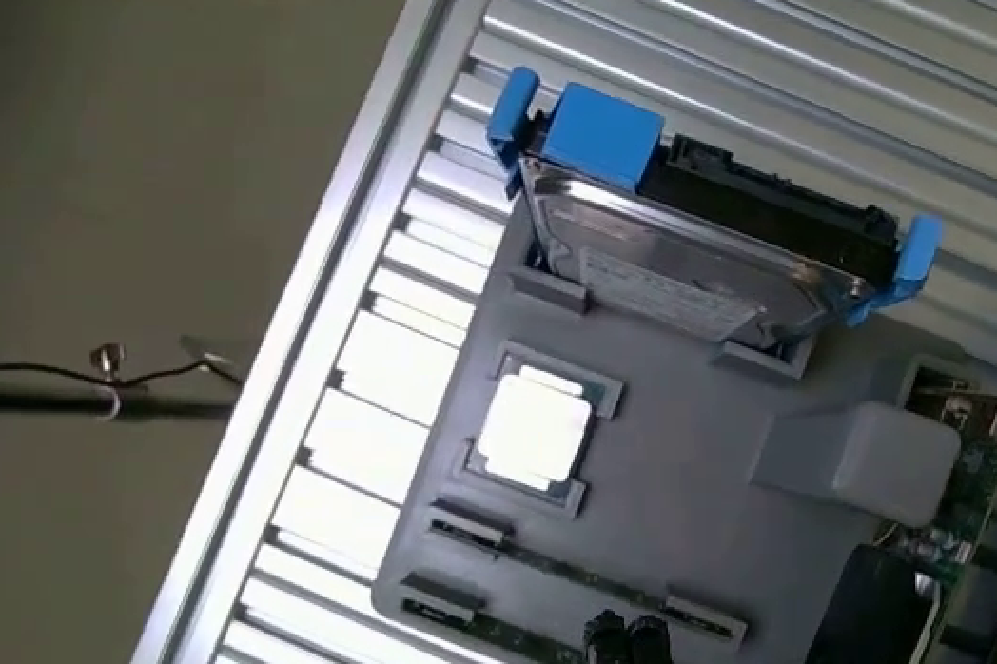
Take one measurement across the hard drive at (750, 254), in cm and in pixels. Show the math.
True span ≈ 11.3 cm
Edge pixels: (501, 160), (885, 305)
Span in the image = sqrt((885 - 501)^2 + (305 - 160)^2) = 410 px
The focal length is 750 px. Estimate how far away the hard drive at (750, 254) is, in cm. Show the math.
Depth = focal length * true span / span in the image = 750 * 11.3 / 410 = 20.7 cm
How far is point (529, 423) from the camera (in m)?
0.324
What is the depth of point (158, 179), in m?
1.176
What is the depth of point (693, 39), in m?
0.347
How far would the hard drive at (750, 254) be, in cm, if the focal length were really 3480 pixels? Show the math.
Depth = focal length * true span / span in the image = 3480 * 11.3 / 410 = 95.9 cm
